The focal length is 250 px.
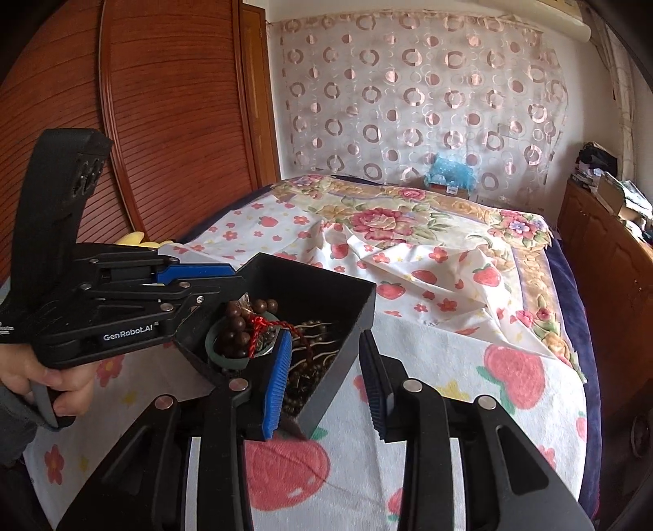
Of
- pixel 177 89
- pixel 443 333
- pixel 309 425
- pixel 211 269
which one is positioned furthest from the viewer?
pixel 177 89

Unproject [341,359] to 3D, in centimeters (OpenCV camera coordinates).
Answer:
(1.1, 5.7, 16.4)

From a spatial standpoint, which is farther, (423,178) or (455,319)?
(423,178)

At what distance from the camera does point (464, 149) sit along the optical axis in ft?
4.805

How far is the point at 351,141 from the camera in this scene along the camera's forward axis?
1.797 meters

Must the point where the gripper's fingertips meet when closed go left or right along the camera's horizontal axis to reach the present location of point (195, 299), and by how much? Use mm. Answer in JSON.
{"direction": "left", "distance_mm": 77}

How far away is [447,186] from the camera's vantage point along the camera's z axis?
60.13 inches

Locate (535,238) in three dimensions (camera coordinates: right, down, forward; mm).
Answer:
(909, -159, 798)

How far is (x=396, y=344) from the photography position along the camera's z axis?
0.221m

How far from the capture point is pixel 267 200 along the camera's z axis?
1095 millimetres

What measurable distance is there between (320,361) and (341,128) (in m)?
1.998

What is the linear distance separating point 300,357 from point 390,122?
1.893 meters

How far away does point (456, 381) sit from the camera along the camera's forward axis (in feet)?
0.594

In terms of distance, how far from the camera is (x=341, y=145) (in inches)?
73.11

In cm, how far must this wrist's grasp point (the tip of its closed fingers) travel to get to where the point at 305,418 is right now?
5.3

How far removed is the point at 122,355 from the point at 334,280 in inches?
10.48

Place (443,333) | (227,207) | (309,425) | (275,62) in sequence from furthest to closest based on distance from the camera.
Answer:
(275,62) → (227,207) → (443,333) → (309,425)

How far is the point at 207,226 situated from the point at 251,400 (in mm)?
994

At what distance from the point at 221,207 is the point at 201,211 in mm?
130

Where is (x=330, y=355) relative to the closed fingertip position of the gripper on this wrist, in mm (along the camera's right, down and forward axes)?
(3, 32, 79)

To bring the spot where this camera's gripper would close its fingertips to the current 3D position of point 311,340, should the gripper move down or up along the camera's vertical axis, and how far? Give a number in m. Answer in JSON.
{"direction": "down", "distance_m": 0.022}

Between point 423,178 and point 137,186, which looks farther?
point 423,178

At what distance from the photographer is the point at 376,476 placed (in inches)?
5.15

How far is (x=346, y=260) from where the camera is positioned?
0.780m

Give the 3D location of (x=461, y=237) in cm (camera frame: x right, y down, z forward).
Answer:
(52.6, -14.6, 86.5)

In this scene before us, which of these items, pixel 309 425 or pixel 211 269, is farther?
pixel 211 269

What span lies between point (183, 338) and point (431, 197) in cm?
121.9
